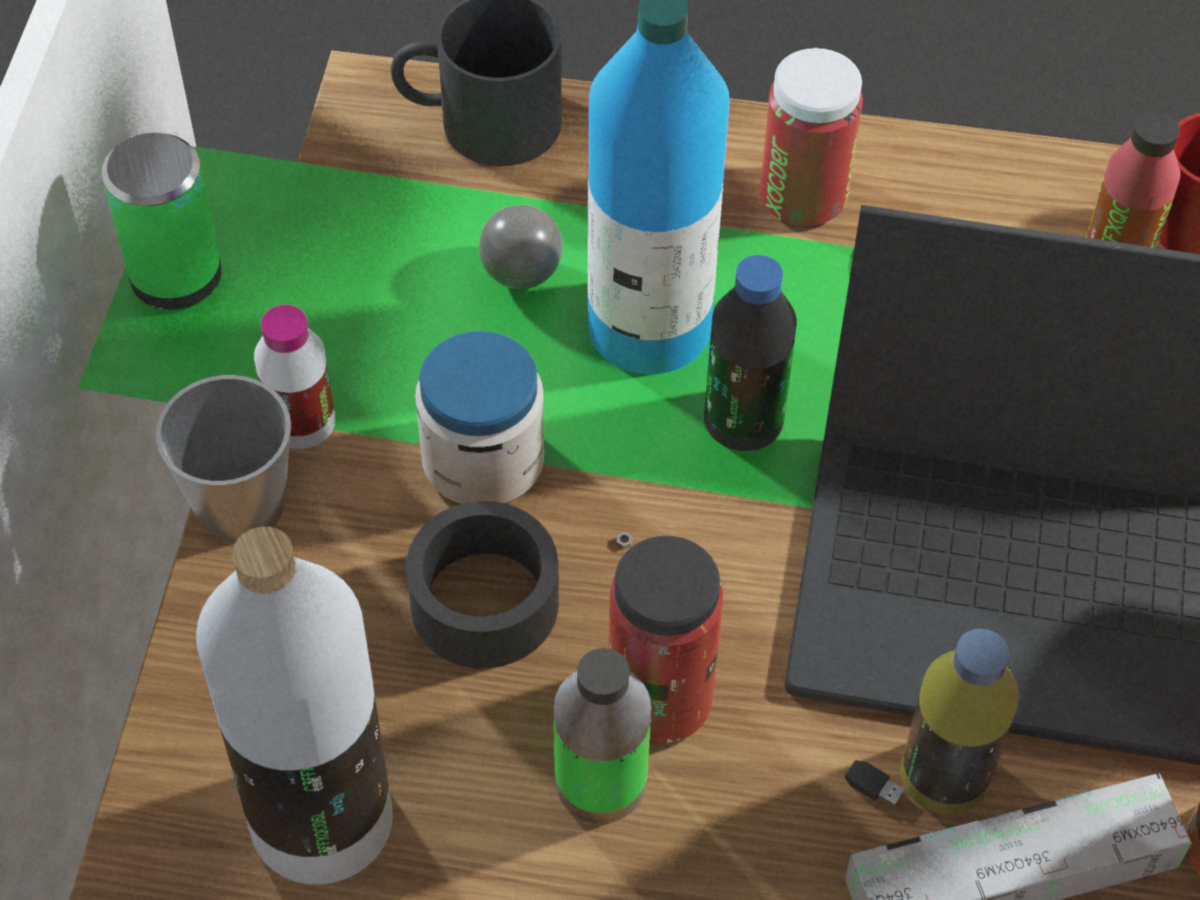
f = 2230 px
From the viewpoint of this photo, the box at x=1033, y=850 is one hundred thirty-three centimetres away.
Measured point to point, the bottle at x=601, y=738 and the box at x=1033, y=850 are twenty-seven centimetres apart.
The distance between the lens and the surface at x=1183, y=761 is one hundred forty centimetres.
